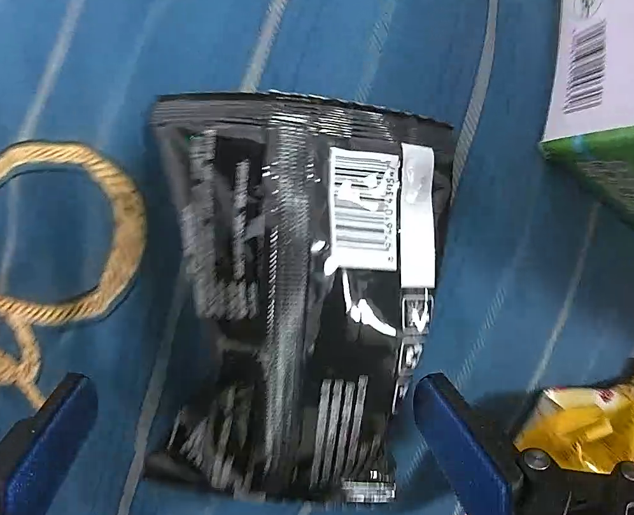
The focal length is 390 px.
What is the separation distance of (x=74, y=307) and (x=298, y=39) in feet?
0.360

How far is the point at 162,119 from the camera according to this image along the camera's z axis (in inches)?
3.72

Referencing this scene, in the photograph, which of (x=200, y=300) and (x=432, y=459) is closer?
(x=200, y=300)

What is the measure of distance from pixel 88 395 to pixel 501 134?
15.4 cm

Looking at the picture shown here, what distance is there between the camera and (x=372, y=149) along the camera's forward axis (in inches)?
3.92

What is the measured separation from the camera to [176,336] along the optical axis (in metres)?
0.113

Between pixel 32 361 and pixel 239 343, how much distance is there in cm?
7.8

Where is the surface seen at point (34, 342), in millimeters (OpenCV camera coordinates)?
(-95, 30, 105)

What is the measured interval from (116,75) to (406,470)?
17.3cm

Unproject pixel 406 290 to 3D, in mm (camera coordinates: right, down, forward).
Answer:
(25, 9, 105)

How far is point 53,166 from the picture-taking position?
9.9 cm

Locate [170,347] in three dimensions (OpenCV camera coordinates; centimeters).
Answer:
(-4.5, 2.8, 11.3)

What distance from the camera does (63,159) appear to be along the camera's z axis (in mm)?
99

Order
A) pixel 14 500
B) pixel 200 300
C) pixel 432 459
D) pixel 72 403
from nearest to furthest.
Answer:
pixel 14 500 → pixel 72 403 → pixel 200 300 → pixel 432 459

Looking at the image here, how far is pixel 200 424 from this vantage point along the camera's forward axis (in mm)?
108

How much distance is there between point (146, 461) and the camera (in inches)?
4.29

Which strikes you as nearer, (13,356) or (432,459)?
(13,356)

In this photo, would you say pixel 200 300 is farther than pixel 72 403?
Yes

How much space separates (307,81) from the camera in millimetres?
109

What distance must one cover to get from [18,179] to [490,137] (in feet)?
0.518

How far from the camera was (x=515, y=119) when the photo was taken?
121mm

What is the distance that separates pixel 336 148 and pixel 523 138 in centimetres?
7.6

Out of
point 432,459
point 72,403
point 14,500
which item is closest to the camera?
point 14,500
